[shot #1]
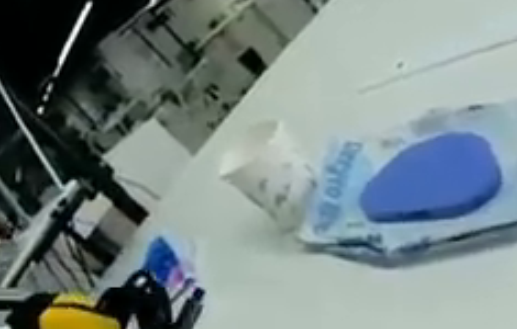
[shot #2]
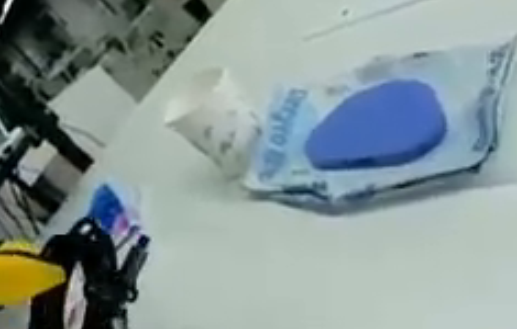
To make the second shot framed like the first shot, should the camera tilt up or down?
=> Up.
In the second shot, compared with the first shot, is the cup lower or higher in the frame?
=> Higher.
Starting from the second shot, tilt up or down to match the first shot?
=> Up.
